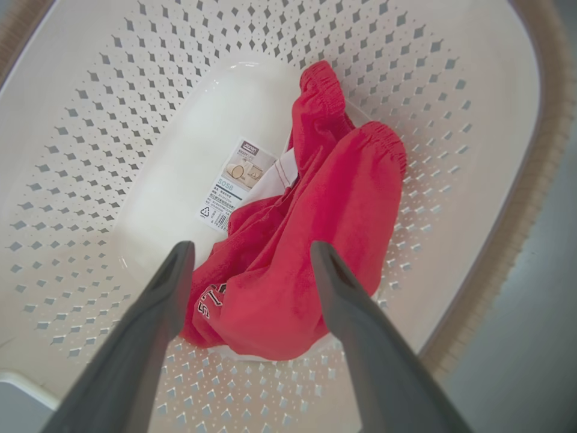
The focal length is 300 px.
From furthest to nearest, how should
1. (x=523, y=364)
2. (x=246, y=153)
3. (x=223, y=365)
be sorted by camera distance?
1. (x=523, y=364)
2. (x=246, y=153)
3. (x=223, y=365)

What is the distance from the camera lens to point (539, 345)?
11.89 inches

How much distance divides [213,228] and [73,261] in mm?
122

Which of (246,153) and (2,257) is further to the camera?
(246,153)

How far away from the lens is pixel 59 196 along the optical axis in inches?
7.60

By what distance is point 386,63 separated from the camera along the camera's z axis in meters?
0.187

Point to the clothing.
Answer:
(296, 240)

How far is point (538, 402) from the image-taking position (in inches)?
11.17

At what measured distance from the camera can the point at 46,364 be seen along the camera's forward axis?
0.509ft

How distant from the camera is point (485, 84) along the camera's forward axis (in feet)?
0.483

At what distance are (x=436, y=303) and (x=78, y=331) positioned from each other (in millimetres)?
225

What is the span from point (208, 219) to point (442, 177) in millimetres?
196

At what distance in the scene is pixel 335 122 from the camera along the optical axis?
0.220 m

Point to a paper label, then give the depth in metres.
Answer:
(235, 181), 0.272 metres

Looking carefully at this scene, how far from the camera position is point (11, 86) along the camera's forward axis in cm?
12.6

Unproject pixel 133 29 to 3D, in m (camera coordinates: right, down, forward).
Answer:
(-0.097, -0.119, 0.170)

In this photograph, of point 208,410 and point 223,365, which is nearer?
point 208,410

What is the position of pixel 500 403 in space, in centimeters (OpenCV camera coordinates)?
(20.7, 18.2, 29.5)

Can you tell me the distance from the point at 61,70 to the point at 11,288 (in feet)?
0.458
